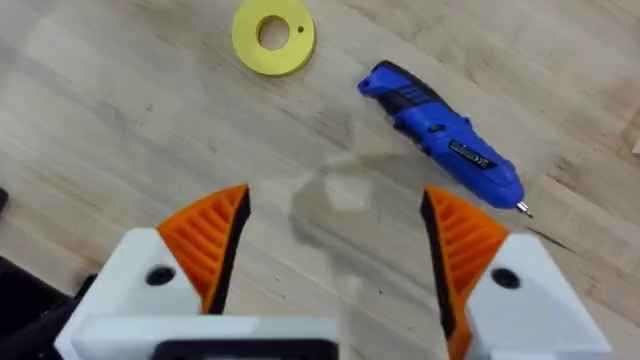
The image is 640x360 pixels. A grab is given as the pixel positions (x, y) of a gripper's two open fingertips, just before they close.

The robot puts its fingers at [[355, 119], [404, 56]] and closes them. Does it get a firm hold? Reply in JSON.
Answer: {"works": false, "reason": "off_balance"}

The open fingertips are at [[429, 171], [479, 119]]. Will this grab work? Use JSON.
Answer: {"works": true}

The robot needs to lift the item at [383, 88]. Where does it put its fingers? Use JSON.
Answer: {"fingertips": [[415, 160], [463, 106]]}

